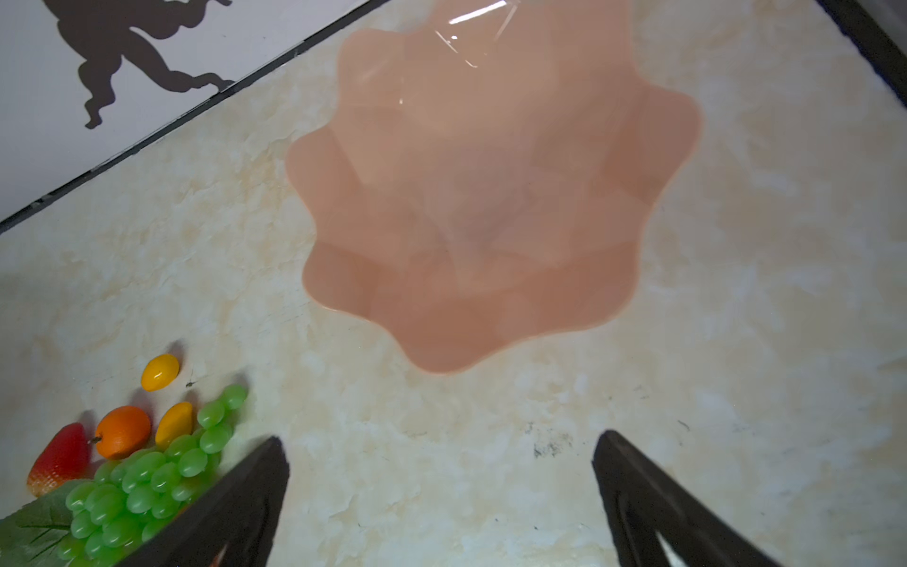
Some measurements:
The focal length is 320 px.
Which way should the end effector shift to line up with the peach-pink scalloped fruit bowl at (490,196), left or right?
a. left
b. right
b
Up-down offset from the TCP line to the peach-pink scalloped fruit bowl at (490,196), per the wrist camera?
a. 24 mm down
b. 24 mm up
b
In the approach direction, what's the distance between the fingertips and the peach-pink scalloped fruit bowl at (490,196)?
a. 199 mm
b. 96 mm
a
